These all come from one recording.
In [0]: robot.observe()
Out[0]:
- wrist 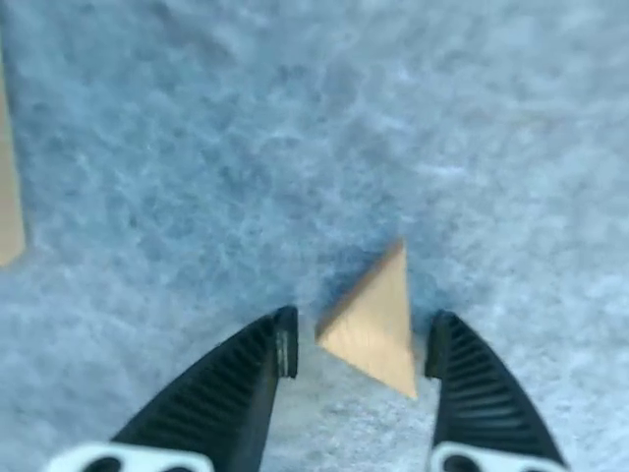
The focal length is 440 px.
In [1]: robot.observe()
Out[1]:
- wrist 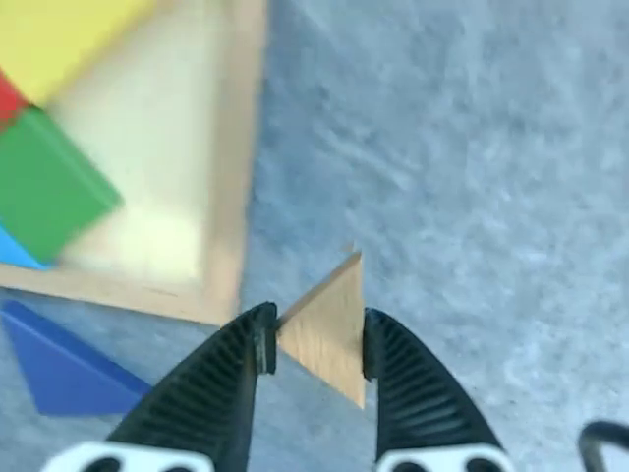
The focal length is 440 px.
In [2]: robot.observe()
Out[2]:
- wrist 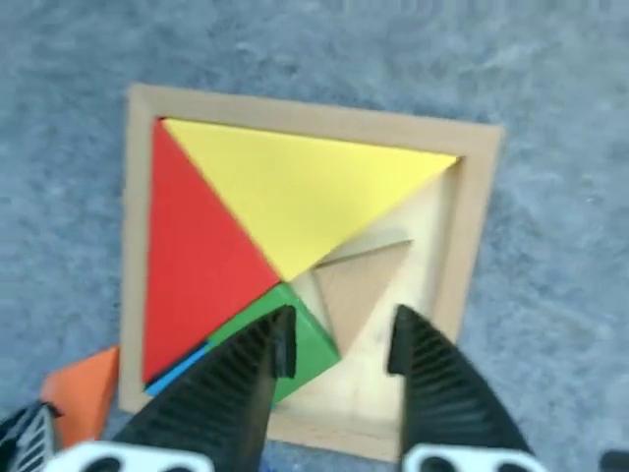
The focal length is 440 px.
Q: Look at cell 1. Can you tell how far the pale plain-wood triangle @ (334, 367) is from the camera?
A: The depth is 11.6 cm.
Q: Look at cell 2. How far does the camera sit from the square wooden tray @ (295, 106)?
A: It's 14.0 cm away.
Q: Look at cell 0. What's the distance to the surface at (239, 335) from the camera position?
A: I'd estimate 10.4 cm.
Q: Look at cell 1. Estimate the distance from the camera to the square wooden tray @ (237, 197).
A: Roughly 13.4 cm from the viewpoint.
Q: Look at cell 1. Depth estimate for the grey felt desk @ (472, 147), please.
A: 13.4 cm, roughly.
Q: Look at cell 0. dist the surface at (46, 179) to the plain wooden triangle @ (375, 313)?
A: They're about 8.2 cm apart.
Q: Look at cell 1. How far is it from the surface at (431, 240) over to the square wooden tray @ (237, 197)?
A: Best guess: 6.4 cm.
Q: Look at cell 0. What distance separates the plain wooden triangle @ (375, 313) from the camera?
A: 10.7 cm.
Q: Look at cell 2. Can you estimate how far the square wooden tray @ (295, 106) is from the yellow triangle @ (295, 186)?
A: It's about 2.5 cm.
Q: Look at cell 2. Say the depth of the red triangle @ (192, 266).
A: Close to 15.5 cm.
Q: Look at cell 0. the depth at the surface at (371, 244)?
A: It's about 10.6 cm away.
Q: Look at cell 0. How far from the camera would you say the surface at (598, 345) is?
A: 12.1 cm, roughly.
